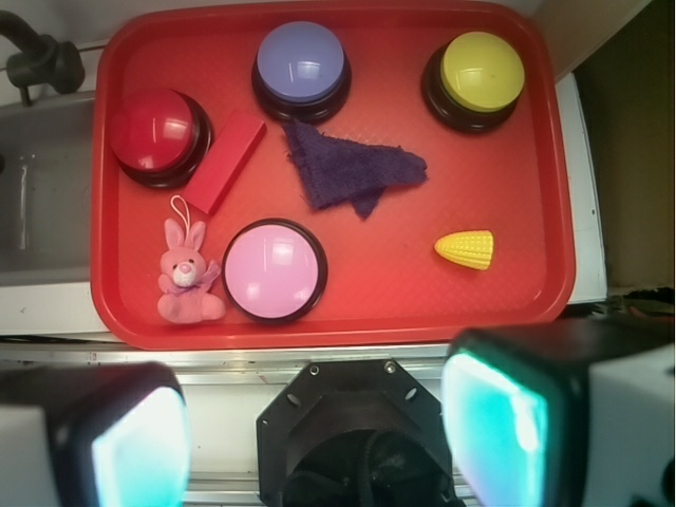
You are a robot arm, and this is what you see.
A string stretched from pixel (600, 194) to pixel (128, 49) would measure forty-five centimetres.
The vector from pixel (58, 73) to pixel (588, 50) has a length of forty-four centimetres.
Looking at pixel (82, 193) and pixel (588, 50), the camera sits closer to pixel (588, 50).
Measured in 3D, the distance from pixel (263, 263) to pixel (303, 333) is seven centimetres.
